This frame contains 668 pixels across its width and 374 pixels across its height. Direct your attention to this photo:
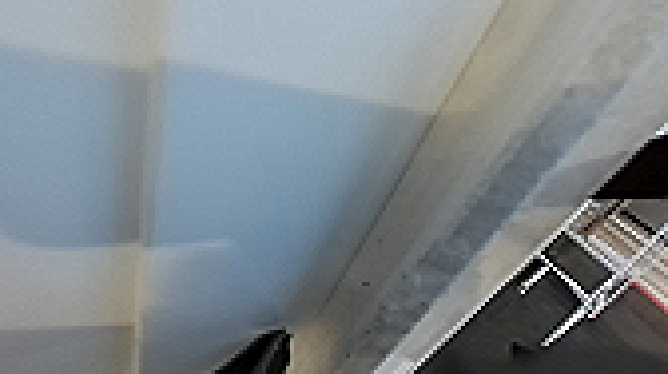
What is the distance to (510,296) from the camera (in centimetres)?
175.4

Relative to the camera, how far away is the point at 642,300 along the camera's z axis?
212.7cm

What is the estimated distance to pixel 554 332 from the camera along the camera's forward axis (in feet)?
5.430

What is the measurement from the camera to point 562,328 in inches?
66.13

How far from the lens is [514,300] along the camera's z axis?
5.711ft

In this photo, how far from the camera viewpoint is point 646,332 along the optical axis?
6.175ft
